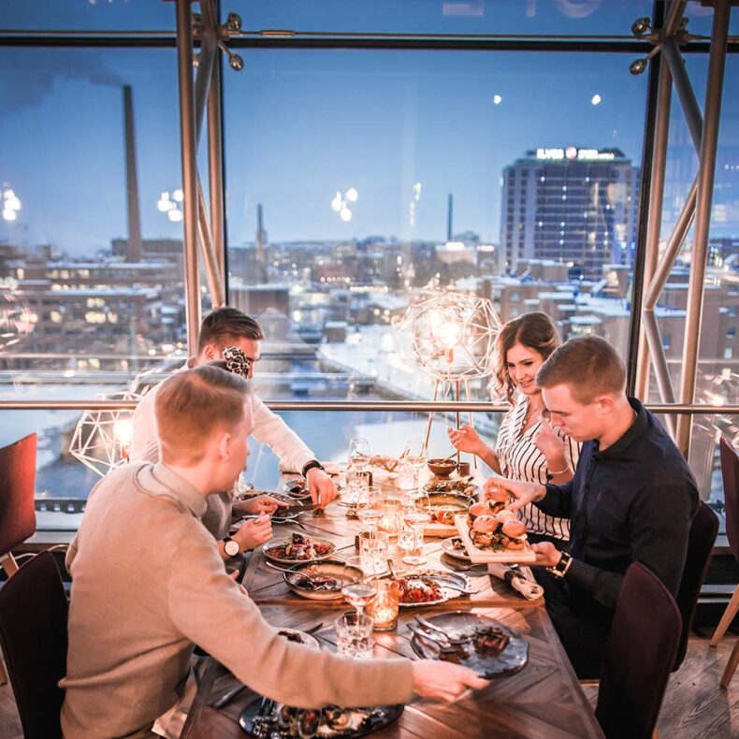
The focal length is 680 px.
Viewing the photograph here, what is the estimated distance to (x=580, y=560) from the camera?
2.02m

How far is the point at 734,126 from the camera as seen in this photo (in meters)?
4.08

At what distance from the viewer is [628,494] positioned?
189 cm

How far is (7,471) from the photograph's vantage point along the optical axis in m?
2.80

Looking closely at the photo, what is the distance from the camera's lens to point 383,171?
14.2 feet

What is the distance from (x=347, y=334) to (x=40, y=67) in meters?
2.50

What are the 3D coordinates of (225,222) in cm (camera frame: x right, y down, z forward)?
(-89, -91, 420)

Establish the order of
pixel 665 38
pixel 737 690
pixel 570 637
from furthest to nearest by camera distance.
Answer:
pixel 665 38
pixel 737 690
pixel 570 637

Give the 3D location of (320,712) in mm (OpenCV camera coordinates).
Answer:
(-92, 644, 1274)

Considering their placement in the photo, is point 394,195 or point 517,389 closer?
point 517,389

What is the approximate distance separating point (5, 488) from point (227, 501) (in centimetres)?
117

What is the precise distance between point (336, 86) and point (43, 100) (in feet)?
6.00

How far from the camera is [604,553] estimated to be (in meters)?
1.98

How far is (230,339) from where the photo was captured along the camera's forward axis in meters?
2.54

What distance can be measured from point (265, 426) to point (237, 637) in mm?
1745

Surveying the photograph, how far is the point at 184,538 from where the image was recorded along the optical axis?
4.20ft

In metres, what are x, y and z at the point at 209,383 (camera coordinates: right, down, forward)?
(-0.33, 0.03, 1.38)

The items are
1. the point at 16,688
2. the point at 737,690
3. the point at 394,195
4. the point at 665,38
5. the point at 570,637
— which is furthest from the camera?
the point at 394,195

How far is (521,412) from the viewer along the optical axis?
2.85 m

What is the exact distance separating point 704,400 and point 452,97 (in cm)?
253

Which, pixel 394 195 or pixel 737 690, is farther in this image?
pixel 394 195

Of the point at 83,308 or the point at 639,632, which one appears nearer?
the point at 639,632

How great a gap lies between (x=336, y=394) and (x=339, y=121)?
1.78m
